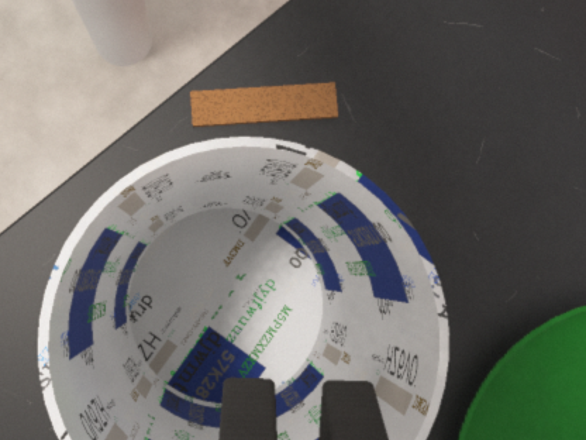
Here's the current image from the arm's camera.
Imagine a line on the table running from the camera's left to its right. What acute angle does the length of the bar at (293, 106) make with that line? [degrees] 5
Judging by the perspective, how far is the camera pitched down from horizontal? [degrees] 82
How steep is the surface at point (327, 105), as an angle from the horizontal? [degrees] 0
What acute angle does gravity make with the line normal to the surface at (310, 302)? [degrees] 0
